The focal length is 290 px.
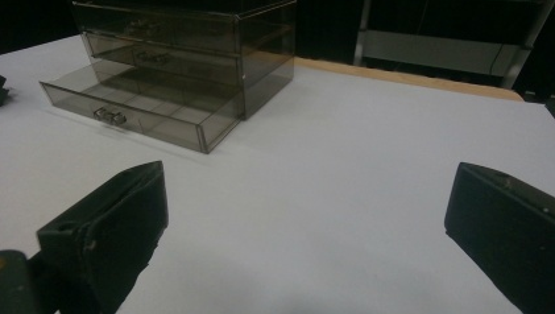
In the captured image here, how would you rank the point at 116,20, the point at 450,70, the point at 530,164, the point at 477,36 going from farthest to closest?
the point at 450,70 > the point at 477,36 > the point at 116,20 > the point at 530,164

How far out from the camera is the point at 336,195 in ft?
0.727

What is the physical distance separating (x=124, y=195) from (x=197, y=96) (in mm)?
272

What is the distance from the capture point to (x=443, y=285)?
0.164 metres

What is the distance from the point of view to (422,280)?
0.166 meters

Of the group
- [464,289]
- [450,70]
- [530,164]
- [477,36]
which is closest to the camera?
[464,289]

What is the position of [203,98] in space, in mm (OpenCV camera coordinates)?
(-82, -65, 319)

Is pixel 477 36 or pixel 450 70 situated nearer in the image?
pixel 477 36

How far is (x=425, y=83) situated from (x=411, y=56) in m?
1.371

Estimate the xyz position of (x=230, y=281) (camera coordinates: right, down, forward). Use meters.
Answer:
(-0.027, 0.072, 0.165)

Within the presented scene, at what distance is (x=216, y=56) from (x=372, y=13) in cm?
163.7

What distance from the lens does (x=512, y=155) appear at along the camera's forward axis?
26.7 cm

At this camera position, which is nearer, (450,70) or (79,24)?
(79,24)

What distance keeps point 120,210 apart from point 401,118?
0.315 metres

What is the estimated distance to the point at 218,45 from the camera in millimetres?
275

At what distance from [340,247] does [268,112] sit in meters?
0.188

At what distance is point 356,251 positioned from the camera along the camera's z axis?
0.182 m

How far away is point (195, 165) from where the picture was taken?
25.1 centimetres

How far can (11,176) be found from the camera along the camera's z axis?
237 mm

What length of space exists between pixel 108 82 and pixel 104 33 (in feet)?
0.219

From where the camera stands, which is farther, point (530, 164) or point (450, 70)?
point (450, 70)

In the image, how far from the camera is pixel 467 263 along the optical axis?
176 mm

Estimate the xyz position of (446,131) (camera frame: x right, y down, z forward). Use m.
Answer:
(0.177, -0.027, 0.300)
